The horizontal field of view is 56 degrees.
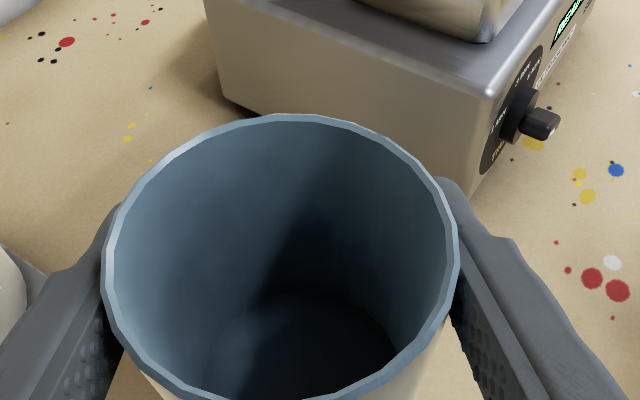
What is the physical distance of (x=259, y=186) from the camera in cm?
15.8

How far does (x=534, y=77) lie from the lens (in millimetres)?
347

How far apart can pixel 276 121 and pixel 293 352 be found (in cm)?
8.1

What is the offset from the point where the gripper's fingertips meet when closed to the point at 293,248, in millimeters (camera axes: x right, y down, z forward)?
(1, 10, 14)

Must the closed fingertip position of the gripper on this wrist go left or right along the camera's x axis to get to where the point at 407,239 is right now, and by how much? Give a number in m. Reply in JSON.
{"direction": "right", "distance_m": 0.031}

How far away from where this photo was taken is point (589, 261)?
0.334 metres

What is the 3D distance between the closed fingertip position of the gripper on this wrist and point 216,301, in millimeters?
37

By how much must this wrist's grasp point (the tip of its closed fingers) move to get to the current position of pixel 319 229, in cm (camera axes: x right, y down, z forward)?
(0.9, 0.4, 0.6)

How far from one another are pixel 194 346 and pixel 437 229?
86mm

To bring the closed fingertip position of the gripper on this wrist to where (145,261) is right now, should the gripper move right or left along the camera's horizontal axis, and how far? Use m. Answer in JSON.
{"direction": "left", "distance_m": 0.031}

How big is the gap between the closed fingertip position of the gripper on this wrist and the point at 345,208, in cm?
1.7

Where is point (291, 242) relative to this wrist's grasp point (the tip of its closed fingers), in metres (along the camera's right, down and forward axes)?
(0.001, 0.008, 0.012)

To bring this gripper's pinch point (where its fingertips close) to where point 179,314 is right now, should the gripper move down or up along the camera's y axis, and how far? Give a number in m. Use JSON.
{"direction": "down", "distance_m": 0.026}

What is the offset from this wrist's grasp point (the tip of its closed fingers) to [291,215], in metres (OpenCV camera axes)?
(0.001, 0.000, 0.002)

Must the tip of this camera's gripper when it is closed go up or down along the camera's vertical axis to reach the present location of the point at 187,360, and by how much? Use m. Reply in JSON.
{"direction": "down", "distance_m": 0.041}

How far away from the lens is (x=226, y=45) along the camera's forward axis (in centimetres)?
36.2

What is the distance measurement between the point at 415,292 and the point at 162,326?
0.064 metres

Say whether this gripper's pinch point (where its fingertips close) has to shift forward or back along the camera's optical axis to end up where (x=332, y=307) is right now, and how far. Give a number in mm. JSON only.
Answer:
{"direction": "forward", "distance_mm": 29}

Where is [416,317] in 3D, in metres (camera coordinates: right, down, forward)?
(0.025, 0.030, 0.156)

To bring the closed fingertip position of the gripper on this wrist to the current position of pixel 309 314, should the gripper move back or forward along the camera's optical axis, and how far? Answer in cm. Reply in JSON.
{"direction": "forward", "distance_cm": 2.8}
